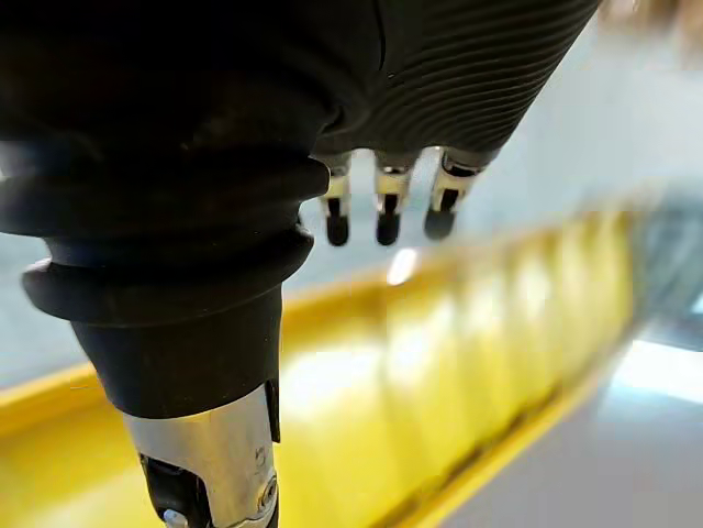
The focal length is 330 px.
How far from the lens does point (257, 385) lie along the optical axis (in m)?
0.073

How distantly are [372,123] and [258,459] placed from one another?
0.088 metres

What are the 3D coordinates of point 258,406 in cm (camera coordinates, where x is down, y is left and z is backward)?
(2.9, 1.9, -7.6)

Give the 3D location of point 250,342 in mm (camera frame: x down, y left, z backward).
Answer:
(13, 18, -67)

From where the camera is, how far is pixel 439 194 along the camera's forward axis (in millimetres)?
155

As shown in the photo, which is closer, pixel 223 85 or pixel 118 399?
pixel 223 85

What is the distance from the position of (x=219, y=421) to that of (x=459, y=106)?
90 mm

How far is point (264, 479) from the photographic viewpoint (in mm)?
85

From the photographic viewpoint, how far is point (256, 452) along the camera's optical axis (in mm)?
80

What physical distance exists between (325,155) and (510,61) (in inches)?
2.20

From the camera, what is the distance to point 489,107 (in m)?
0.080

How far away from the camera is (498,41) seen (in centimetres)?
6.3

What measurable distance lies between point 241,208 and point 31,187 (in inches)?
1.06

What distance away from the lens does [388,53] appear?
0.197 ft

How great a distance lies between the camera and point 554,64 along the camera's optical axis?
0.237 feet

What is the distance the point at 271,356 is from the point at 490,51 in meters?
0.077

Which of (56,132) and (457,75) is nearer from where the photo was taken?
(56,132)

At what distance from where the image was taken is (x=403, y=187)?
0.160 m

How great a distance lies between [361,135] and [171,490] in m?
0.096

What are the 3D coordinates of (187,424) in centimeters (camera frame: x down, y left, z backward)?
(2.9, 3.1, -6.6)
